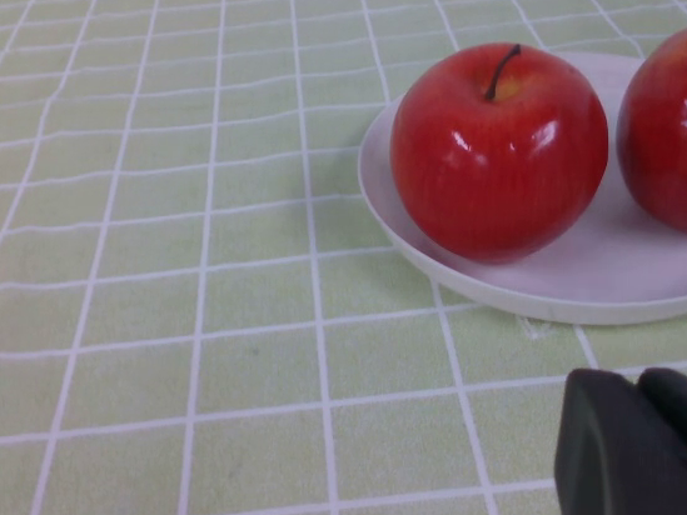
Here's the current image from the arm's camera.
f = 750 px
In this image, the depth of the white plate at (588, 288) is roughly 29.7 centimetres.
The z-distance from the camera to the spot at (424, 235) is 32.2 centimetres.
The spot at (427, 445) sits 25.1 centimetres from the camera.
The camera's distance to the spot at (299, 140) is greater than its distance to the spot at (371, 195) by 6.9 centimetres.
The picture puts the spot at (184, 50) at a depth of 48.8 centimetres.
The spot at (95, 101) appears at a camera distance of 44.8 centimetres.
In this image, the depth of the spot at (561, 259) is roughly 31.1 centimetres.
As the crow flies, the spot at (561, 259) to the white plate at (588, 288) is 1.9 centimetres.
